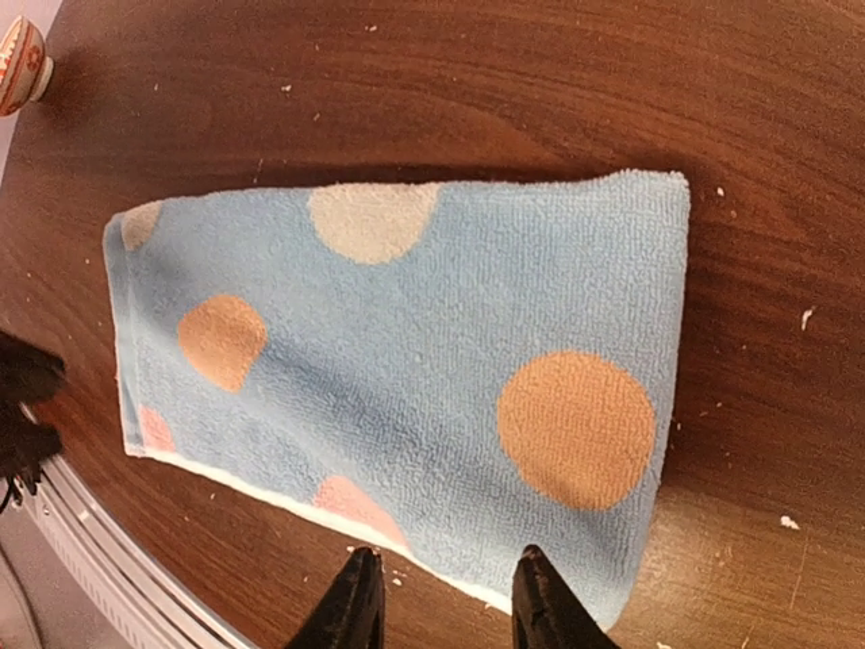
For the tool tip to get to the light blue spotted towel seen at column 427, row 368, move it 0.01 m left, 0.02 m up and 0.06 m forward.
